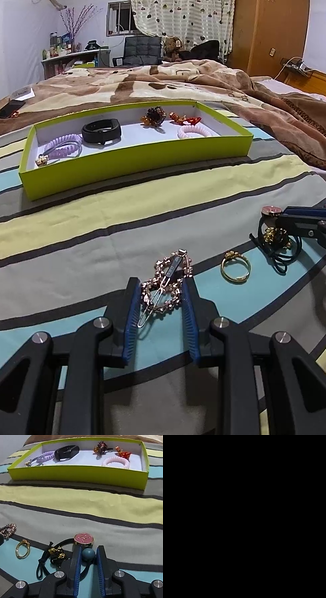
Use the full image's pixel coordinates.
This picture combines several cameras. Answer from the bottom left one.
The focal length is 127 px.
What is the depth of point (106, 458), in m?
0.228
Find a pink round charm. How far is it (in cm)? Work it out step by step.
Location: (83, 539)
Opposite edges: (73, 538), (93, 538)
Size in pixels = 93 - 73 = 20 px
Actual size: about 2.0 cm
Depth = focal length * actual size / size in pixels = 127 * 2.0 / 20 = 12.7 cm
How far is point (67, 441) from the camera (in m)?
0.288
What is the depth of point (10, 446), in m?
1.123
